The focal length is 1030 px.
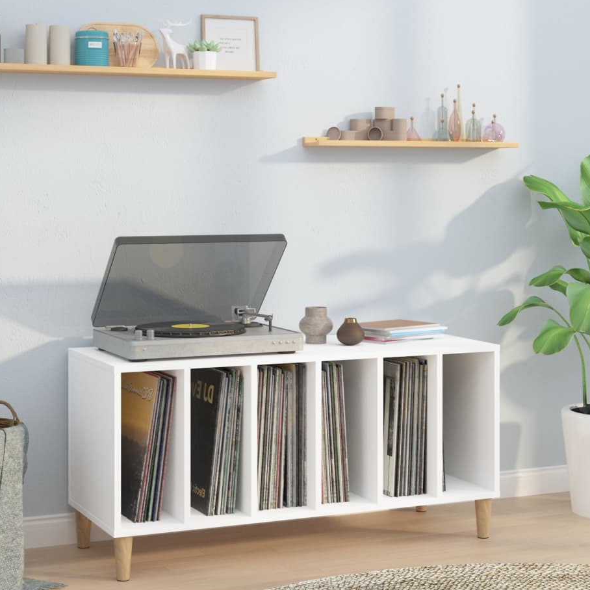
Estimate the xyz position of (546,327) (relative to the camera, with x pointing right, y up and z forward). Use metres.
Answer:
(0.92, -0.12, 3.74)

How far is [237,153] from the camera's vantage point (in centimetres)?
361

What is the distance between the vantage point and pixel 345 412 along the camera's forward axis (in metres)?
3.47

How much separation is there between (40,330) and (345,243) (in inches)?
44.8

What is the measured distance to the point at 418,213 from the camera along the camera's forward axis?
3.89 metres

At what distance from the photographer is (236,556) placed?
329 centimetres

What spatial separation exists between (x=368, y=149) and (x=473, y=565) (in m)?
1.55

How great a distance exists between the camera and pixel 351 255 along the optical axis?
3793 millimetres

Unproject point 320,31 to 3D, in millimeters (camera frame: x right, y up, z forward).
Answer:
(93, 949, 3706)

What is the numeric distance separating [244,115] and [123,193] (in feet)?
1.69

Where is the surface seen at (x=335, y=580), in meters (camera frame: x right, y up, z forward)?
(0.12, -0.83, 2.99)

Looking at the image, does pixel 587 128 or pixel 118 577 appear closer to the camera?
pixel 118 577

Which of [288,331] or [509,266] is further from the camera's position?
[509,266]

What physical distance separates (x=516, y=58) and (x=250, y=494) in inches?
79.2

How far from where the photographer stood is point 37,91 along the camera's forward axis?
3355mm

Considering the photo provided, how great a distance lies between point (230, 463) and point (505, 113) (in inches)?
70.4

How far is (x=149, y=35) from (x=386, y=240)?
1.14 m

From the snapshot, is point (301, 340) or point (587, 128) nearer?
point (301, 340)

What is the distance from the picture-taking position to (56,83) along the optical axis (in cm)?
338

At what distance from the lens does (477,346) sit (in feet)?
11.3

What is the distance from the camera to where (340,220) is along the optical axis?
12.4 feet
